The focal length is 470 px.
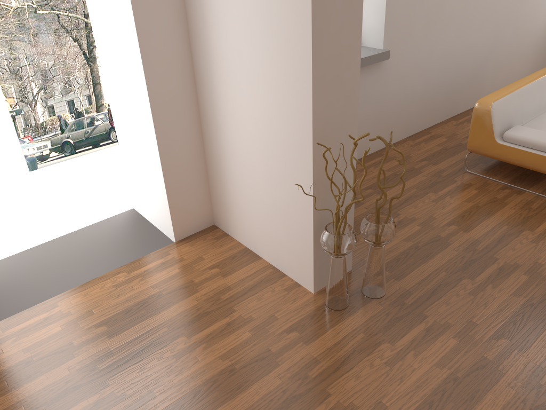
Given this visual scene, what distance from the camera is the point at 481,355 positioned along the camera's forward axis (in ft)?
8.14

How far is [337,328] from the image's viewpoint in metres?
2.70

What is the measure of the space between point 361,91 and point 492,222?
1616 millimetres

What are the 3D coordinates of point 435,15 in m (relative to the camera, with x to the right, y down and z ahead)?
(1.57, -1.83, 4.59)

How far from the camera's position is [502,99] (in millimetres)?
3998

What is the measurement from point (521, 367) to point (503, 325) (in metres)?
0.29

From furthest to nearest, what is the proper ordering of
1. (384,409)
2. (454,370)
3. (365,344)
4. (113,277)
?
(113,277) → (365,344) → (454,370) → (384,409)

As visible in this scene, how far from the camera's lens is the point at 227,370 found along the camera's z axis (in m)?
2.48

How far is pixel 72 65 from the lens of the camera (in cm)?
464

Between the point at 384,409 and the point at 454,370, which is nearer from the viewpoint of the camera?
the point at 384,409

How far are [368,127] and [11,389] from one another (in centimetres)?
352

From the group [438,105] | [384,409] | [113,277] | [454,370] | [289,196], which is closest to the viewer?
[384,409]

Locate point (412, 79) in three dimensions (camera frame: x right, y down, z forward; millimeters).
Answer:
(1400, -1251, 4731)

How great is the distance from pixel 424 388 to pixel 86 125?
4.14 m

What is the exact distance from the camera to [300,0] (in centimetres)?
216

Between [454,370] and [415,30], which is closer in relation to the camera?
[454,370]

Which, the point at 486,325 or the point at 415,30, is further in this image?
the point at 415,30

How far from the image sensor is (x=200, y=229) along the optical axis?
3.65 m

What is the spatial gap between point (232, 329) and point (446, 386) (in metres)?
1.17

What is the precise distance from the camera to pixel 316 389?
2.35 meters

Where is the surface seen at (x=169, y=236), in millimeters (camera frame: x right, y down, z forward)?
(-788, 241, 3595)

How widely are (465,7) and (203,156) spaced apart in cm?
333

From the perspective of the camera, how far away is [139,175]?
3611mm
